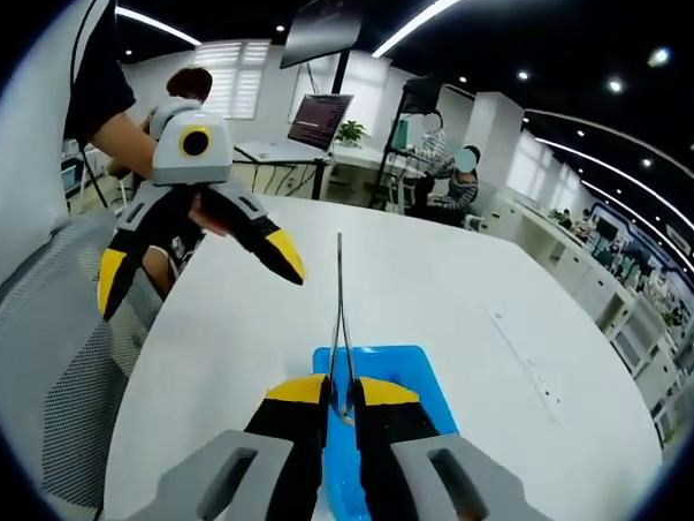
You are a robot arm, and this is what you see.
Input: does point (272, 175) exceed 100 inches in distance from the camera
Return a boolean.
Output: true
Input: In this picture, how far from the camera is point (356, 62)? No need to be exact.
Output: around 3.22 meters
